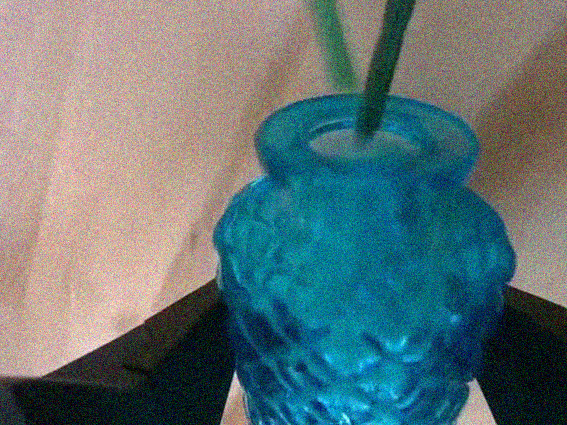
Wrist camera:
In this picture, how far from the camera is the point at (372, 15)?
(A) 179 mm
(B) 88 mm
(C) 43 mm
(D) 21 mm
(B)
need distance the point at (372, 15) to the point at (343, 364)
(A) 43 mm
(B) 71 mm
(B)
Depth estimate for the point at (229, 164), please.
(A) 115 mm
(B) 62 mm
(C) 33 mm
(A)
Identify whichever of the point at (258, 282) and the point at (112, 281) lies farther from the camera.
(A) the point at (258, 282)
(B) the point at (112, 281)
(B)
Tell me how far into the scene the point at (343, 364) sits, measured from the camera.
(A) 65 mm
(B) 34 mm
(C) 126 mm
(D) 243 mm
(A)
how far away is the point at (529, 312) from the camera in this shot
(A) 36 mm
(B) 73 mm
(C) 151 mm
(B)
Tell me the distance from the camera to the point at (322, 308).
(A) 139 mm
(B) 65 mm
(B)
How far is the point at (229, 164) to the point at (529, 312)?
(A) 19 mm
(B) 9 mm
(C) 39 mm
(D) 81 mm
(D)
